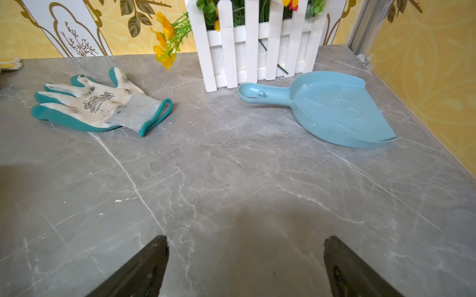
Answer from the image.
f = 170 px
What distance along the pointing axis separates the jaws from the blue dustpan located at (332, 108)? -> The blue dustpan located at (332, 108): 190 mm.
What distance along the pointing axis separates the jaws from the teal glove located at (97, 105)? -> The teal glove located at (97, 105): 191 mm.
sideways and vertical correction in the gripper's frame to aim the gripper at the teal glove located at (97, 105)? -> You'd move 222 mm left and 30 mm up.
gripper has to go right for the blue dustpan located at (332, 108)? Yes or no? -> Yes
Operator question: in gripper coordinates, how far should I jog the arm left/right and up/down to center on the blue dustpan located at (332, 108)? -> Go 134 mm right and 27 mm up.
